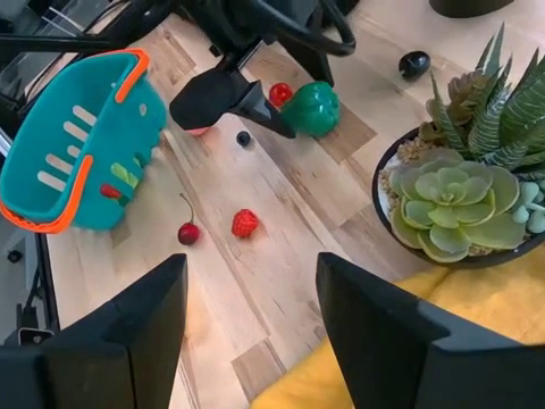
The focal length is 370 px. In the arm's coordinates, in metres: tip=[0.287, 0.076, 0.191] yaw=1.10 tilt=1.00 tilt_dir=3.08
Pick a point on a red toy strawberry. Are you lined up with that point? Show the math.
Red toy strawberry: pixel (245, 222)
Where the gripper would land, going straight down: (387, 352)
Error right in the picture ~ -0.097 m
Error up in the picture ~ 0.119 m
Picture right, in the arm's axes = (cos(yaw), sin(yaw)) = (cos(1.10), sin(1.10)) = (0.454, 0.891)
Picture up, in the arm's axes = (-sin(yaw), cos(yaw)) = (-0.891, 0.454)
Move = error right * picture right + error up * picture up = -0.097 * (0.454, 0.891) + 0.119 * (-0.891, 0.454) = (-0.150, -0.032) m
Target = tip + move = (0.287, 0.076) + (-0.150, -0.032) = (0.137, 0.044) m
Distance to move = sqrt((-0.150)**2 + (-0.032)**2) = 0.153 m
Lined up (within 0.02 m)? 0.153 >= 0.02, so no
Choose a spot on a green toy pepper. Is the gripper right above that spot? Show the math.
Green toy pepper: pixel (311, 111)
Where the gripper would land, going straight down: (387, 352)
Error right in the picture ~ -0.014 m
Error up in the picture ~ 0.199 m
Picture right, in the arm's axes = (cos(yaw), sin(yaw)) = (cos(1.10), sin(1.10)) = (0.454, 0.891)
Picture up, in the arm's axes = (-sin(yaw), cos(yaw)) = (-0.891, 0.454)
Move = error right * picture right + error up * picture up = -0.014 * (0.454, 0.891) + 0.199 * (-0.891, 0.454) = (-0.184, 0.078) m
Target = tip + move = (0.287, 0.076) + (-0.184, 0.078) = (0.103, 0.154) m
Distance to move = sqrt((-0.184)**2 + 0.078**2) = 0.200 m
Lined up (within 0.02 m)? 0.200 >= 0.02, so no
